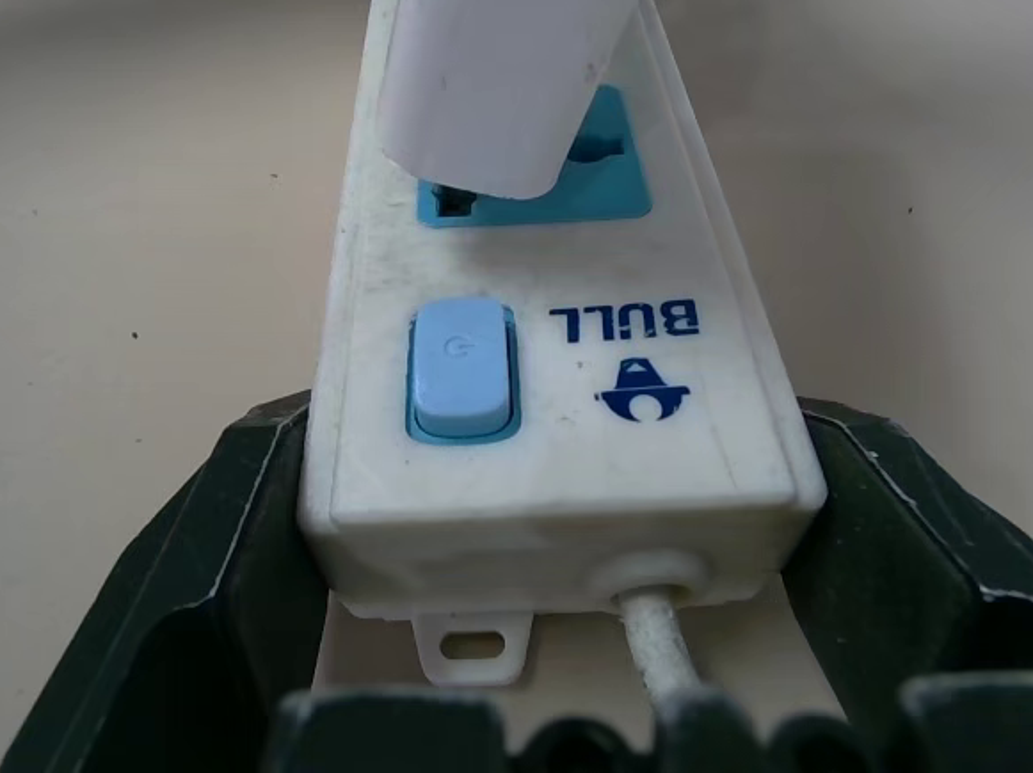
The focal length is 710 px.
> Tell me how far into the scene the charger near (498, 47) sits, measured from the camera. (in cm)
Somewhere near 7.2 centimeters.
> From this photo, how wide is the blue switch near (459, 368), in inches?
That'd be about 0.5 inches.
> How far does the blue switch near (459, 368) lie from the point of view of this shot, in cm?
Somewhere near 7.8 centimeters.
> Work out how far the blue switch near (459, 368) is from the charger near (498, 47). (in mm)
I'd say 34 millimeters.
